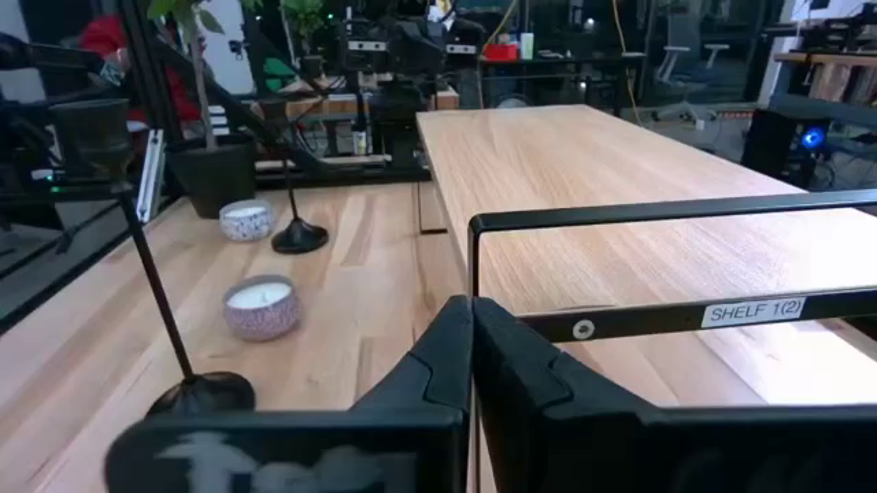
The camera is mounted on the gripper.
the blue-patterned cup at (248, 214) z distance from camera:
54.3 centimetres
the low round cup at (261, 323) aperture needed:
6.0 centimetres
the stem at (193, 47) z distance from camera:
54.8 centimetres
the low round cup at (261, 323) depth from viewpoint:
36.7 centimetres
